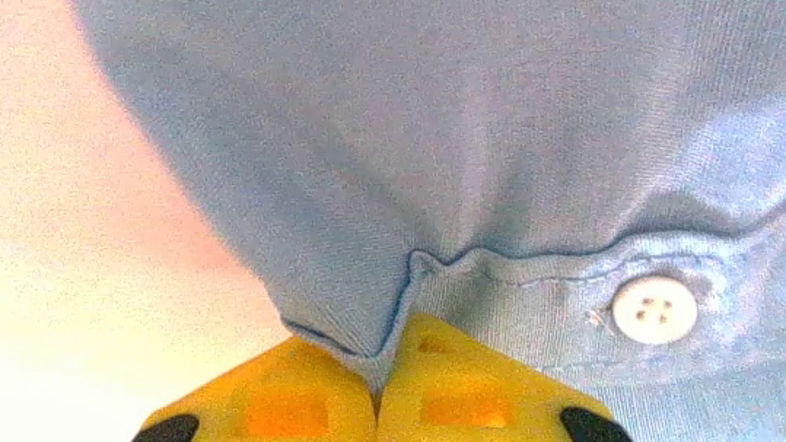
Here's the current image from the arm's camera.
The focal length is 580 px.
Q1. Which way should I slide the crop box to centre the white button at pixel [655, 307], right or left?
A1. right

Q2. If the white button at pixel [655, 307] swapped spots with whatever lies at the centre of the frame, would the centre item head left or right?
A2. right

